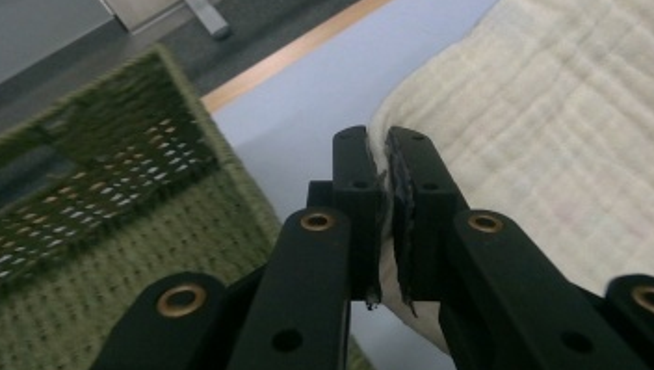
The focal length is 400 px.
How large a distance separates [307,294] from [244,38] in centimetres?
140.4

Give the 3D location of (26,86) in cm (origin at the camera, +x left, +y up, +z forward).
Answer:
(101.5, 33.5, 140.0)

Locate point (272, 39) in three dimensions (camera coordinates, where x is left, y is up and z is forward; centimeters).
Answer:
(17.8, 47.6, 131.2)

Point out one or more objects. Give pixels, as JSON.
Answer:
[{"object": "folded cream cloth", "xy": [588, 116]}]

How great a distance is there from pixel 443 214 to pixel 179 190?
282 mm

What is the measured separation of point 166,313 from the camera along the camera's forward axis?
61 mm

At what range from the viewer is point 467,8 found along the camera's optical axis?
36.7 cm

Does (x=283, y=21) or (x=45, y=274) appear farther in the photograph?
(x=283, y=21)

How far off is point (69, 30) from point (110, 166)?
4.519ft

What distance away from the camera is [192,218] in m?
0.31

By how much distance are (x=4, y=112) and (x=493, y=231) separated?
5.595 ft

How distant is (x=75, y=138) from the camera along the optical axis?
0.26 m

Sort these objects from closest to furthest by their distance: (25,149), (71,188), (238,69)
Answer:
(25,149)
(71,188)
(238,69)

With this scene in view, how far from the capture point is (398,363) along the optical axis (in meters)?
0.24

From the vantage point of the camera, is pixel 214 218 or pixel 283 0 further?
pixel 283 0

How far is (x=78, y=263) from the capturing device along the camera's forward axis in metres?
0.32

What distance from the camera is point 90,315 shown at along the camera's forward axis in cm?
29.3

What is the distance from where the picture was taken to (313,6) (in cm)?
136.0
